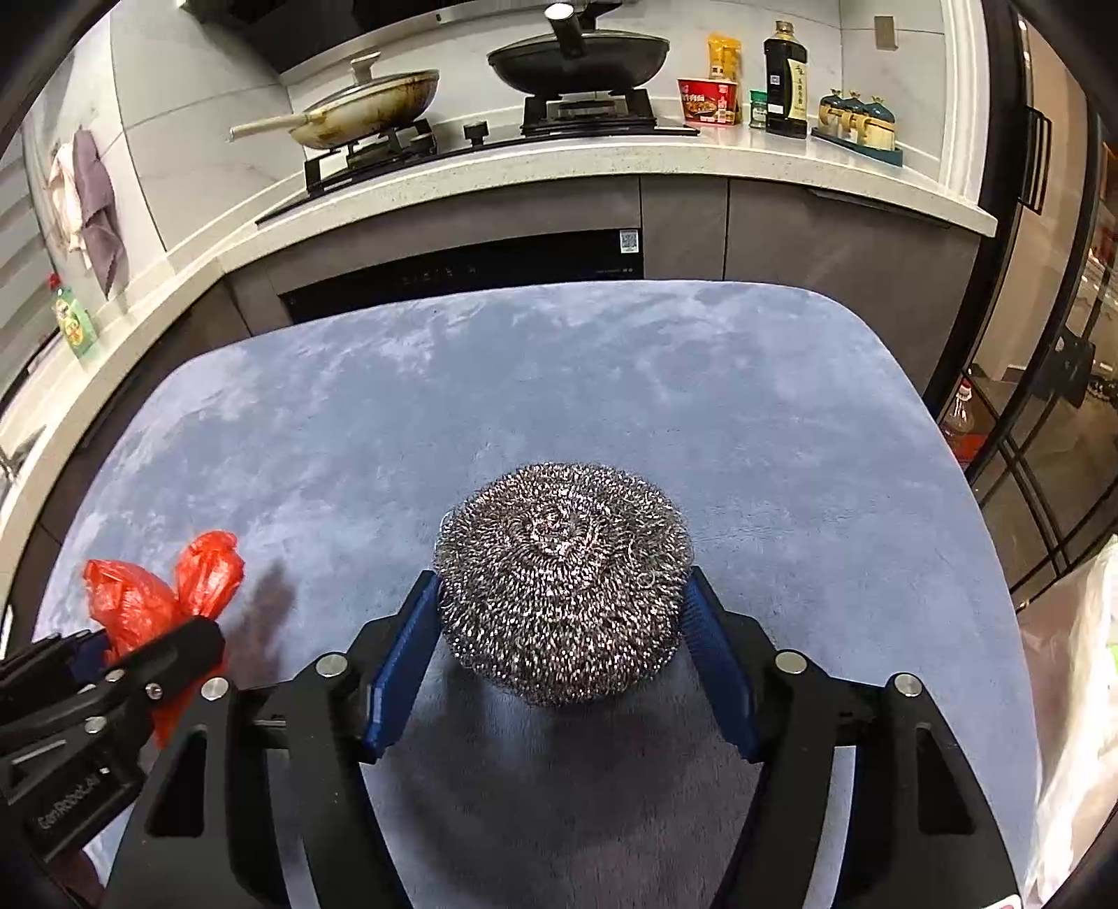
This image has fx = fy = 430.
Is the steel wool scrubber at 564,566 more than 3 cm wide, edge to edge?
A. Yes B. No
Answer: A.
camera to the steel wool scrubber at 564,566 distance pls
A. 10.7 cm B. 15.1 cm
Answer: A.
